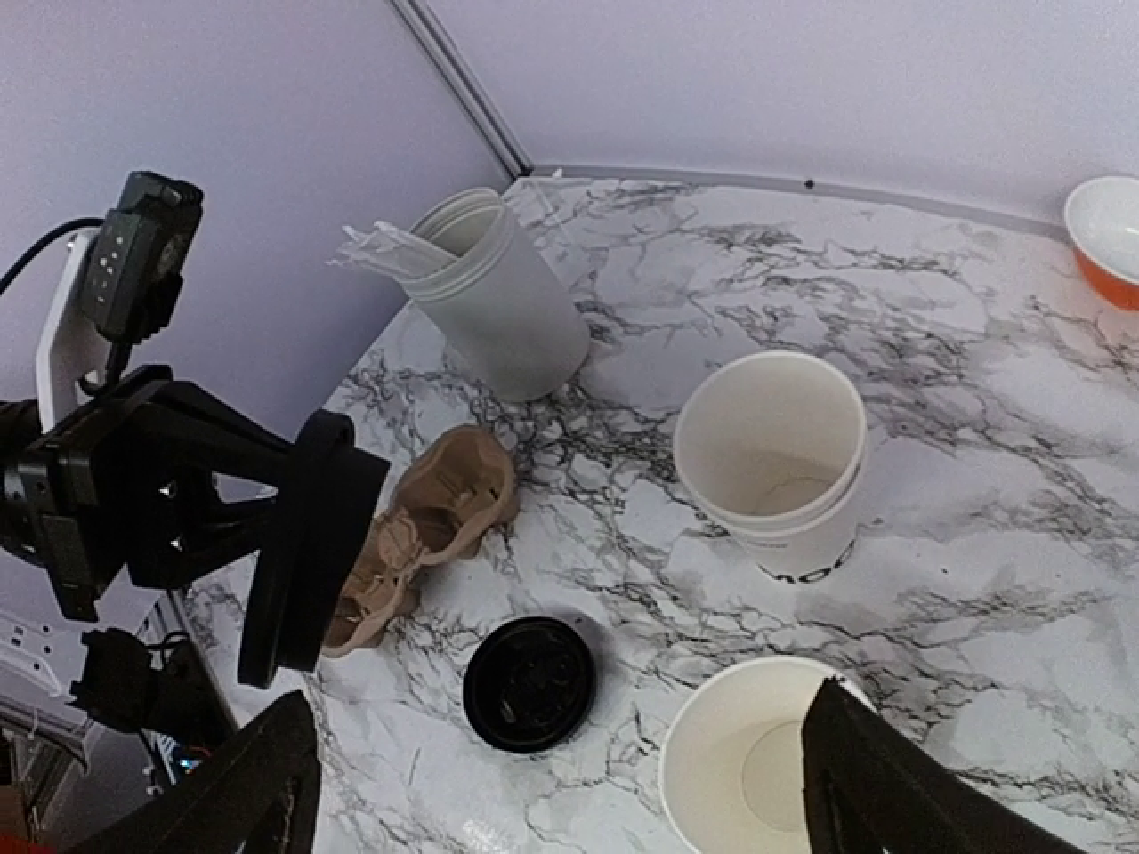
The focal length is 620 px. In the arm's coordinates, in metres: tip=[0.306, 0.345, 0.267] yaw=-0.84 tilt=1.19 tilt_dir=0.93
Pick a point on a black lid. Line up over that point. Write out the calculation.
Black lid: pixel (531, 675)
Spot straight below the gripper: (774, 794)
Offset right in the picture: about -0.143 m
Offset up in the picture: about 0.093 m
Picture right, in the arm's axes = (cos(yaw), sin(yaw)) = (cos(-0.84), sin(-0.84)) = (0.667, -0.745)
Picture up, in the arm's axes = (-sin(yaw), cos(yaw)) = (0.745, 0.667)
Move = offset right * picture right + offset up * picture up = -0.143 * (0.667, -0.745) + 0.093 * (0.745, 0.667) = (-0.026, 0.169) m
New position = tip + move = (0.306, 0.345) + (-0.026, 0.169) = (0.280, 0.514) m
Distance to move = sqrt((-0.026)^2 + 0.169^2) = 0.171 m
Lined up already (within 0.02 m)? 0.171 >= 0.02, so no
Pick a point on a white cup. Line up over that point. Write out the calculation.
White cup: pixel (769, 440)
Spot straight below the gripper: (774, 794)
Offset right in the picture: about 0.038 m
Offset up in the picture: about 0.169 m
Picture right, in the arm's axes = (cos(yaw), sin(yaw)) = (cos(-0.84), sin(-0.84)) = (0.667, -0.745)
Picture up, in the arm's axes = (-sin(yaw), cos(yaw)) = (0.745, 0.667)
Move = offset right * picture right + offset up * picture up = 0.038 * (0.667, -0.745) + 0.169 * (0.745, 0.667) = (0.151, 0.084) m
New position = tip + move = (0.306, 0.345) + (0.151, 0.084) = (0.457, 0.429) m
Distance to move = sqrt(0.151^2 + 0.084^2) = 0.173 m
Lined up already (within 0.02 m)? 0.173 >= 0.02, so no
